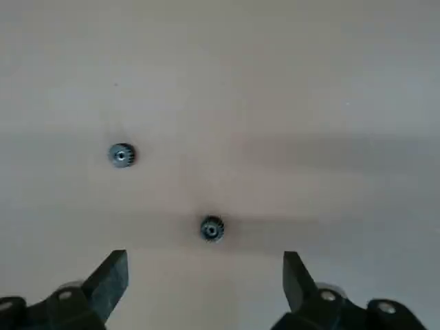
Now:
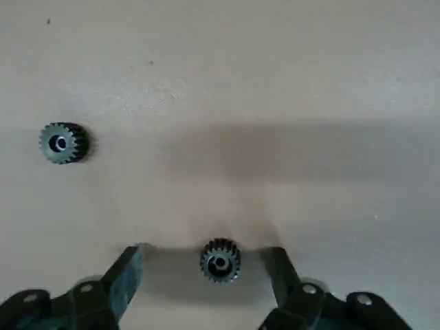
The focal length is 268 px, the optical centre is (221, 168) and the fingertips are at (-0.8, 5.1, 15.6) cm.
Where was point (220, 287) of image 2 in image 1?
[210, 245]
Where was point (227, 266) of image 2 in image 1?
[215, 232]
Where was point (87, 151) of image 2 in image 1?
[135, 160]
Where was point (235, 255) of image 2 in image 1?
[220, 225]
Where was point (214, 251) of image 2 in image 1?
[208, 224]
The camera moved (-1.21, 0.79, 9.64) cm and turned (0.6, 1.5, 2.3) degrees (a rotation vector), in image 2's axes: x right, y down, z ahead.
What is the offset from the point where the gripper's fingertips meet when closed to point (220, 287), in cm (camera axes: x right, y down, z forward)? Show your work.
Same point in image 1: (210, 245)
Lens distortion: small
Corrected for the turn = (210, 245) rotated by (-0.6, -1.5, -2.3) degrees = (206, 249)
Disparity in y = 249 - 287 = -38 px
Pixels from centre = 249 - 168 = 81 px
Depth = (focal length · move down - pixels from centre · move ahead) / disparity = (268 · 0.79 - 81 · 9.64) / (-38) = (211.72 - 780.84) / (-38) = -569.12 / (-38) = 15.0 cm
Right of the camera = (x - centre x) · depth / focal length = (220 - 221) · 15.0 / 268 = -0.1 cm
Down from the camera = (y - centre y) · depth / focal length = (287 - 168) · 15.0 / 268 = 6.7 cm
Offset = (right, down, depth) - fingertips = (-0.1, 6.7, 15.0) - (-0.8, 5.1, 15.6) = (0.7, 1.6, -0.6) cm
Would closing now pinch that exact spot? maybe
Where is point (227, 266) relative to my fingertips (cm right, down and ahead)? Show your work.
Same point in image 1: (215, 232)
Lens distortion: small
Corrected for the turn = (215, 232) rotated by (-0.6, -1.5, -2.3) degrees = (211, 235)
Disparity in y = 235 - 266 = -31 px
Pixels from centre = 235 - 168 = 67 px
Depth = (focal length · move down - pixels from centre · move ahead) / disparity = (268 · 0.79 - 67 · 9.64) / (-31) = (211.72 - 645.88) / (-31) = -434.16 / (-31) = 14.0 cm
Right of the camera = (x - centre x) · depth / focal length = (227 - 221) · 14.0 / 268 = 0.3 cm
Down from the camera = (y - centre y) · depth / focal length = (266 - 168) · 14.0 / 268 = 5.1 cm
Offset = (right, down, depth) - fingertips = (0.3, 5.1, 14.0) - (-0.8, 5.1, 15.6) = (1.1, 0.0, -1.6) cm
Would closing now pinch that exact spot? yes
